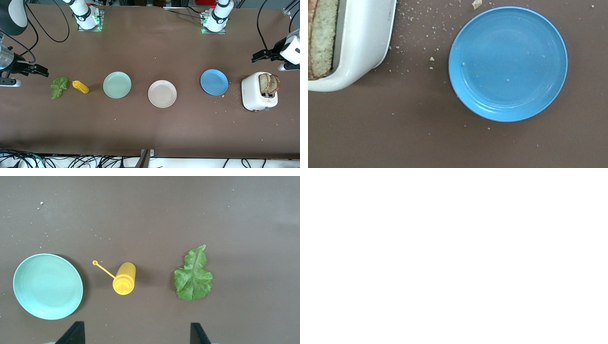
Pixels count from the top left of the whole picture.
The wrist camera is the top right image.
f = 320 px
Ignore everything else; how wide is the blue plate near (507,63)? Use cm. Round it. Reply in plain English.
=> Width-wise, the blue plate near (507,63) comes in at 20 centimetres.
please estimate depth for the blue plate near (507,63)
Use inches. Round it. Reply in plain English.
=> The range from the camera to the blue plate near (507,63) is 21 inches.
